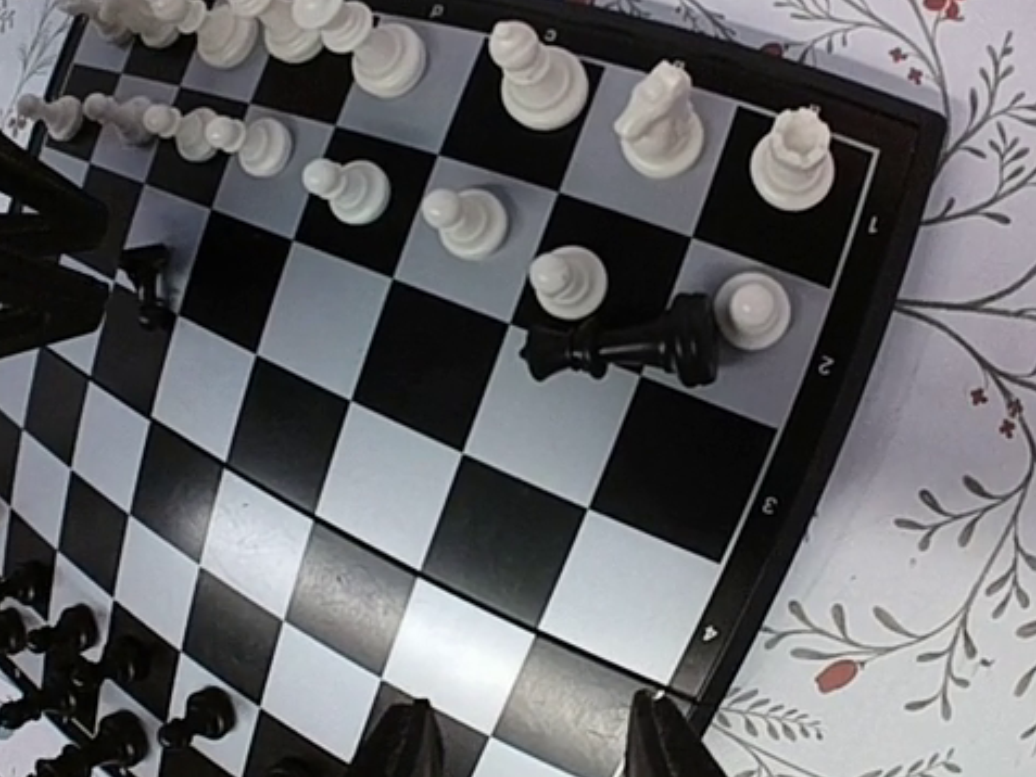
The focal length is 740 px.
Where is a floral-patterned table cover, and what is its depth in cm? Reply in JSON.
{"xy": [971, 695], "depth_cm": 14.6}
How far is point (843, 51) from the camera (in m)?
0.159
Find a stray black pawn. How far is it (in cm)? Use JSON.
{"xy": [207, 717], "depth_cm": 18.5}
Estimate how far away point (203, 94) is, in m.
0.196
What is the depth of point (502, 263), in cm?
16.7
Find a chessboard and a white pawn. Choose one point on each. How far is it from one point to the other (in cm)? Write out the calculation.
Chessboard: at (320, 489), depth ≈ 18.0 cm
White pawn: at (468, 218), depth ≈ 15.7 cm
Gap in the image plane ≈ 7.4 cm
Depth gap = 18.0 − 15.7 = 2.3 cm
Straight-line distance = √(gap in the image plane² + depth gap²) = √(7.4² + 2.3²) = 7.7 cm
